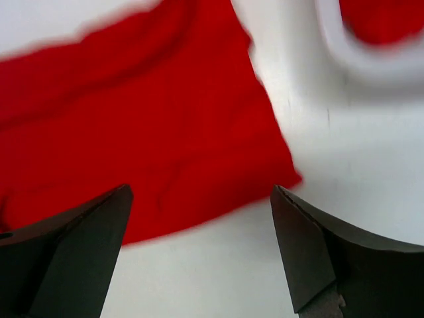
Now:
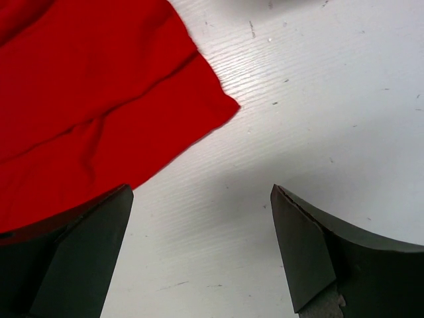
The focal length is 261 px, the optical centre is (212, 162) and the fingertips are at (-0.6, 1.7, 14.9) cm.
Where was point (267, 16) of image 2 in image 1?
[345, 110]
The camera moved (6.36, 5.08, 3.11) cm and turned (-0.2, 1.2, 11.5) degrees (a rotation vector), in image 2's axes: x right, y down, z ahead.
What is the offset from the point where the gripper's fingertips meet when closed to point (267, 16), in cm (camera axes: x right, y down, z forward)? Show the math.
Match in image 1: (345, 110)
Lens distortion: small
Corrected for the turn = (345, 110) rotated by (0.2, -1.2, -11.5) degrees = (325, 85)
Parallax in y = 85 − 16 = 69 px
Pixels from centre = 85 − 162 = -77 px
Depth = (focal length × move down − pixels from centre × move ahead) ÷ parallax = (261 × 5.08 − (-77) × 3.11) ÷ 69 = (1325.88 − (-239.47)) ÷ 69 = 1565.35 ÷ 69 = 22.7 cm
Right of the camera ≈ 4.9 cm
Down from the camera ≈ -12.9 cm
Offset = (right, down, depth) − fingertips = (4.9, -12.9, 22.7) − (-0.6, 1.7, 14.9) = (5.5, -14.6, 7.8) cm
Between the fingers? no
